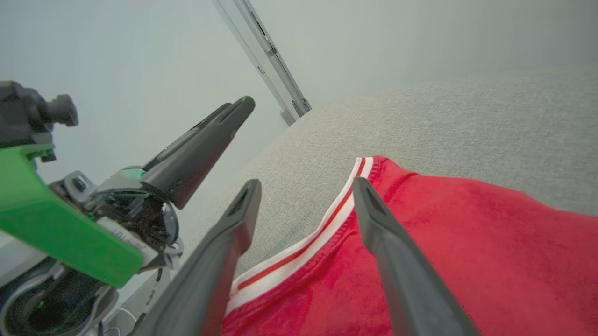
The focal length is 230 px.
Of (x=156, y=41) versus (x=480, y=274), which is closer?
(x=480, y=274)

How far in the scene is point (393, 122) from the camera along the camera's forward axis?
1.007 ft

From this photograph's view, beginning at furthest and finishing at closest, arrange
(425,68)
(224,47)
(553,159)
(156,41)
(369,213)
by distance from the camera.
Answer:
(224,47), (156,41), (425,68), (553,159), (369,213)

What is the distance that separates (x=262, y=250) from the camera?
0.253 meters

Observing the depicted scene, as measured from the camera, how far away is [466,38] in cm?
51.6

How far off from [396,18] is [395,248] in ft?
2.348

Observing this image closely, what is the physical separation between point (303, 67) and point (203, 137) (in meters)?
0.974

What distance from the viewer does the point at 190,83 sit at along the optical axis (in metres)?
0.895

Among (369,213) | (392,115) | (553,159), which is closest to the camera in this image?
(369,213)

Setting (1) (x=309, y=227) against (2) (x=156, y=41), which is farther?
(2) (x=156, y=41)

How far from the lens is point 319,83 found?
3.310ft

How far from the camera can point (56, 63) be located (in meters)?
0.645

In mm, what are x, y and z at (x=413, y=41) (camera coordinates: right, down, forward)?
(312, -339, 608)

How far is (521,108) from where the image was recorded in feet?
0.716

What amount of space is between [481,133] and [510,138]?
0.025m

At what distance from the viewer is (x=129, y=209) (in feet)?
0.388

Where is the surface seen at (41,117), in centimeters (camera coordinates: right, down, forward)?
(-13.8, -2.7, 11.7)

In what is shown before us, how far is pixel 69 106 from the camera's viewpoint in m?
0.126

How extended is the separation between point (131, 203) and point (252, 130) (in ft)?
3.248

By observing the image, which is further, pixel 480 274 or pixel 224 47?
pixel 224 47

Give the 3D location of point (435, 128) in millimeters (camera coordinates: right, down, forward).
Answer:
(155, -44, 256)

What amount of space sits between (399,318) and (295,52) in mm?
1061

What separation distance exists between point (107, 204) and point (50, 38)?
874mm
